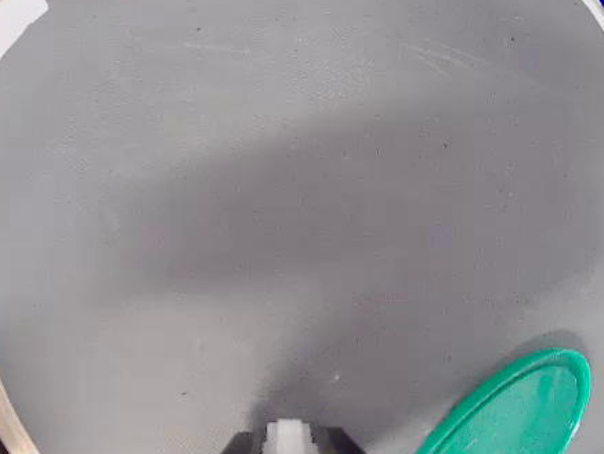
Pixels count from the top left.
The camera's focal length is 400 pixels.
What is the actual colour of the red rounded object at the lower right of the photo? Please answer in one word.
Green

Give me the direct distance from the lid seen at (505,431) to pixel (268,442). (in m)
0.074

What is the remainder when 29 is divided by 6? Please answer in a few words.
The remainder is five

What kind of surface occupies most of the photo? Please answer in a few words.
A smooth grey surface

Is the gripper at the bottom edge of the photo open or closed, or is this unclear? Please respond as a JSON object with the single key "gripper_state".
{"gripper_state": "unclear"}

